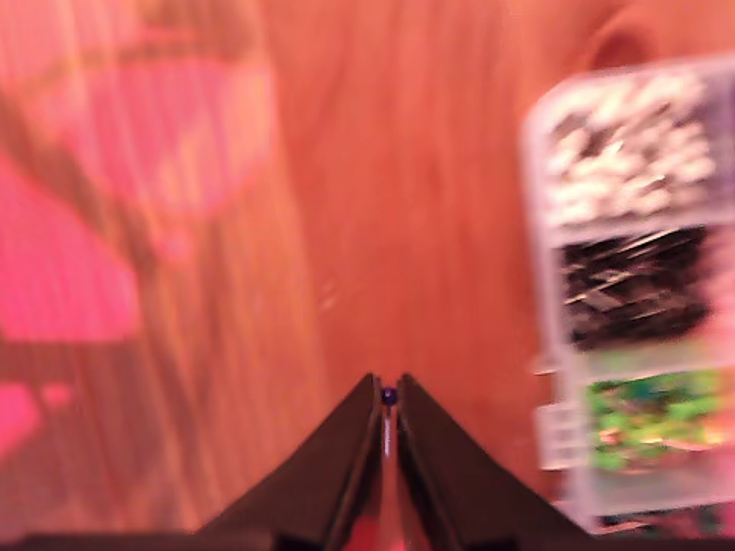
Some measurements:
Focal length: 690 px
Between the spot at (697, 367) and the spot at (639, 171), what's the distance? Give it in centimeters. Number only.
3.8
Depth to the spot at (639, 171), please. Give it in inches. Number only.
4.9
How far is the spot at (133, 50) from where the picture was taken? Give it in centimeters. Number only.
13.2
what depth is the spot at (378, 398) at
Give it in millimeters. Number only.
120
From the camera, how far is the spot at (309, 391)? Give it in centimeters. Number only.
14.4
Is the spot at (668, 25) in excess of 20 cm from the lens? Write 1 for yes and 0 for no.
0
